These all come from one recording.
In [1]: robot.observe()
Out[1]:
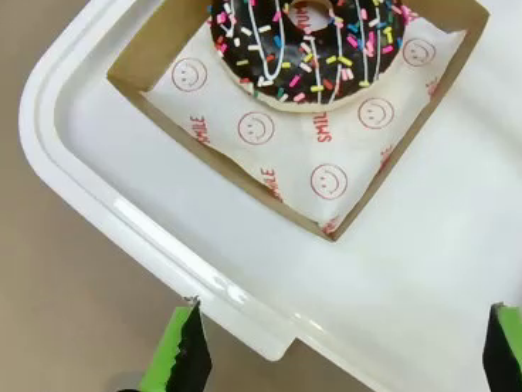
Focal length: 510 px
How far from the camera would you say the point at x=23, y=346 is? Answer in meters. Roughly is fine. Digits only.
0.25
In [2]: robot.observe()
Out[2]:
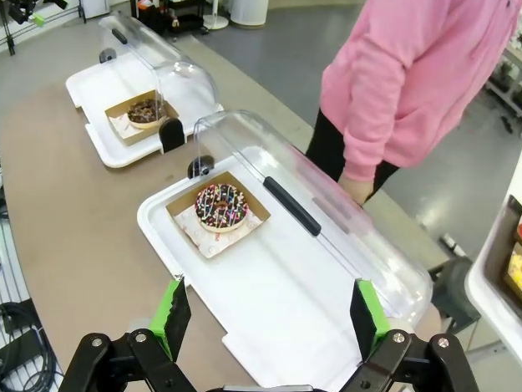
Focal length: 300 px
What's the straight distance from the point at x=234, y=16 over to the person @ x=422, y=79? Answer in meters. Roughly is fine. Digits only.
3.11
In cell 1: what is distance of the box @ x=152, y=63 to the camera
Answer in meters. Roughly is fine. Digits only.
0.24
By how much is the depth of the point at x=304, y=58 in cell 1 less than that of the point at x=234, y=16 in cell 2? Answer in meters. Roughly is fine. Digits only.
2.74
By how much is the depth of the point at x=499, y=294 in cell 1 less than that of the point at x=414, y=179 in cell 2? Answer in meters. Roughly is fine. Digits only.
1.81
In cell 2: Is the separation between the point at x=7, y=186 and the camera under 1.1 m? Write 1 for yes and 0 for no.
1
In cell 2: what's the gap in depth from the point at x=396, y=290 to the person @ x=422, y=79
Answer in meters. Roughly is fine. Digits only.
0.16
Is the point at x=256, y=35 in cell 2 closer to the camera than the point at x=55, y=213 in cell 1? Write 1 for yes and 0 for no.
0
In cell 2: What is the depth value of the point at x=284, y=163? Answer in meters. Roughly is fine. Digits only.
0.40
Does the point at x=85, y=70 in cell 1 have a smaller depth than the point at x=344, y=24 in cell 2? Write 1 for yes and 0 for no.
1
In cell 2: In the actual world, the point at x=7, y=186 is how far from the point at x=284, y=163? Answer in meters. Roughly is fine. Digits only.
0.63
